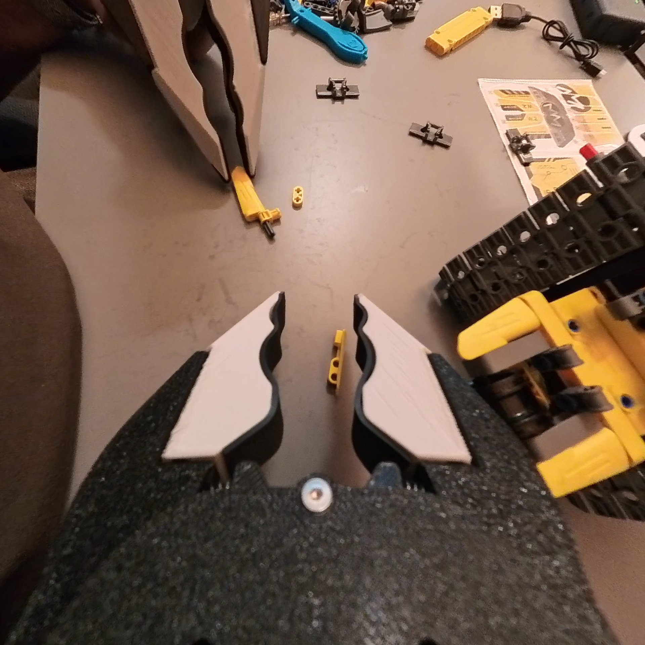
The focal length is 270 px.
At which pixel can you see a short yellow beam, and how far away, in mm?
(336,361), 167 mm

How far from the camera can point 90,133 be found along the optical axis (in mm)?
204

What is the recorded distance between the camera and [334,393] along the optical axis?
0.543ft

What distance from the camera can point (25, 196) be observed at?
189mm

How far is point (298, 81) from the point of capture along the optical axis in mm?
242

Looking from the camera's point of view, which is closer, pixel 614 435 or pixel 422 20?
pixel 614 435

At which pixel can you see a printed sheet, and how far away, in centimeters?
(544,122), 25.7 centimeters

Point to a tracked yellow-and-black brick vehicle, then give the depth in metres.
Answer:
(558, 314), 0.112 metres

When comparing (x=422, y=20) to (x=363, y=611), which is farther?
(x=422, y=20)

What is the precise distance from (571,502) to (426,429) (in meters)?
0.15

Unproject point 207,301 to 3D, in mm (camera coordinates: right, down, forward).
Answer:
(-75, -13, 175)

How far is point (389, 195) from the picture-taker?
0.21 m

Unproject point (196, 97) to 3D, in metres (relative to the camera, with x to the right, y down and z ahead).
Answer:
(-0.077, -0.138, 0.166)

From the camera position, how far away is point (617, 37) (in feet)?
0.98

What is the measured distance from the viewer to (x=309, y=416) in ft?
0.53

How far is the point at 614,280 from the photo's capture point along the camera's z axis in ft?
0.39

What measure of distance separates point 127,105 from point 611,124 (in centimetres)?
44.3

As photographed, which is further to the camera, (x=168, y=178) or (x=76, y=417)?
(x=168, y=178)

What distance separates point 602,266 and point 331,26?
309 millimetres

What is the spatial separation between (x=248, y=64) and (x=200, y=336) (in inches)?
6.81

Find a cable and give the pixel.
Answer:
(513,15)
